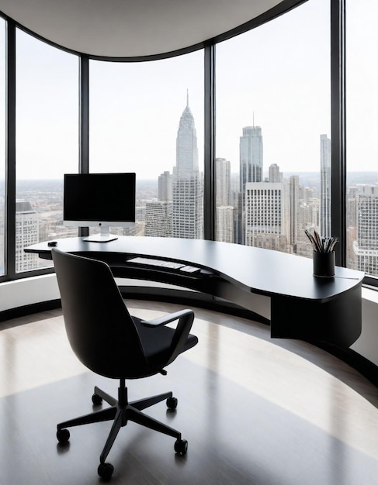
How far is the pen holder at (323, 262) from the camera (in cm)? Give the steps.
Edges: (323, 252), (323, 277)
Physical span ≈ 12.0 cm
Span in pixels = 277 - 252 = 25 px
Focal length ≈ 400 px
Depth = focal length × physical span / span in pixels = 400 × 12.0 / 25 = 192.0 cm
